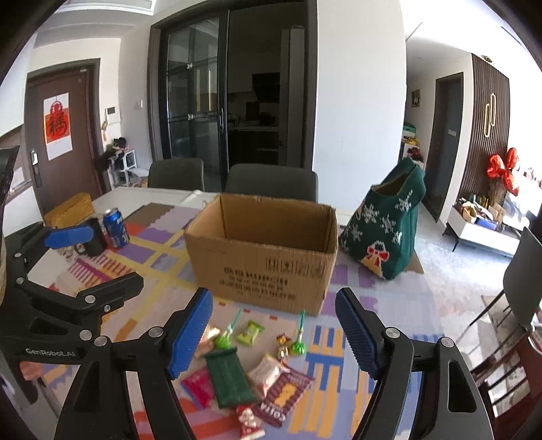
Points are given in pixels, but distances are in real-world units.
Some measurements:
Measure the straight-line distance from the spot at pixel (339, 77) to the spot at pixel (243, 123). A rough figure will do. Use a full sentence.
Between the spot at pixel (339, 77) and the spot at pixel (243, 123), the distance is 271 centimetres.

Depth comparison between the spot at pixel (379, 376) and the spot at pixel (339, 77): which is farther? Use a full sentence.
Between the spot at pixel (339, 77) and the spot at pixel (379, 376), the one that lies farther from the camera is the spot at pixel (339, 77).

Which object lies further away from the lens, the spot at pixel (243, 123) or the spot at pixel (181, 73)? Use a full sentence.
Between the spot at pixel (243, 123) and the spot at pixel (181, 73), the object deeper in the scene is the spot at pixel (243, 123).

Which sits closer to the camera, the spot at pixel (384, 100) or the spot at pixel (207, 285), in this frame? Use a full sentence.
Between the spot at pixel (384, 100) and the spot at pixel (207, 285), the lens is nearest to the spot at pixel (207, 285).

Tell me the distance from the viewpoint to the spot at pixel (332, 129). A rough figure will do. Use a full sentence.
The estimated depth of the spot at pixel (332, 129) from the camera is 121 centimetres.

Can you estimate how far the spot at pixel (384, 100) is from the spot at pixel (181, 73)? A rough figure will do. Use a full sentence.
Measured in 3D, the distance from the spot at pixel (181, 73) to the spot at pixel (384, 100) is 168 centimetres.

